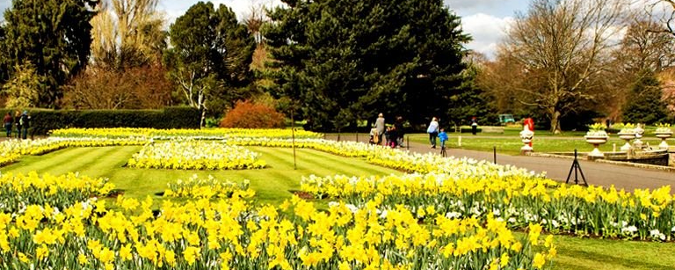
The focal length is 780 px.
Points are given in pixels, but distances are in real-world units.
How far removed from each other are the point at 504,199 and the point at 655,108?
50.5 m

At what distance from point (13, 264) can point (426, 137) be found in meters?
36.6

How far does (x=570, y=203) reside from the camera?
9.56 meters

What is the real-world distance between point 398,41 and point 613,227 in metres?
33.9

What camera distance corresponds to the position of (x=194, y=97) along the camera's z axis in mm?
56426

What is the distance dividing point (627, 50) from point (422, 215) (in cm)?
4351

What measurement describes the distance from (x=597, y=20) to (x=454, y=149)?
2414 cm

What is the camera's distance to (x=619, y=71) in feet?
175

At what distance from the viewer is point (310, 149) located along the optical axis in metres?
26.6

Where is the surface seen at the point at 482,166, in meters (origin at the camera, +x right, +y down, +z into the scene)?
(2.54, 0.57, 14.57)

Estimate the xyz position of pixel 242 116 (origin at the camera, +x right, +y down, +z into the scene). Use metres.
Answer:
(-4.91, -0.95, 39.81)

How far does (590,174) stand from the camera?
19.3 meters

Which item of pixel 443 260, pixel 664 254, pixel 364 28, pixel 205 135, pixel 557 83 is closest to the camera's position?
pixel 443 260

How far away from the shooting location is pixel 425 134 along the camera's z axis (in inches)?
1834

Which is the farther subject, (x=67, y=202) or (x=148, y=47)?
(x=148, y=47)

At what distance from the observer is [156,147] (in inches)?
849

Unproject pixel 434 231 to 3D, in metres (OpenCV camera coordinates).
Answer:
(0.71, 0.72, 6.01)

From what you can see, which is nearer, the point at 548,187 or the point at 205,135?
the point at 548,187

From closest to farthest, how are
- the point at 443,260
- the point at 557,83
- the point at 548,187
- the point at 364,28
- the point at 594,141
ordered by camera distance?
the point at 443,260 → the point at 548,187 → the point at 594,141 → the point at 364,28 → the point at 557,83

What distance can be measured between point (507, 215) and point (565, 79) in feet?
140

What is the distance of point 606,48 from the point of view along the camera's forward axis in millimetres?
51635

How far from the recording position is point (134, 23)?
53.4m

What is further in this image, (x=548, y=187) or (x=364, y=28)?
(x=364, y=28)
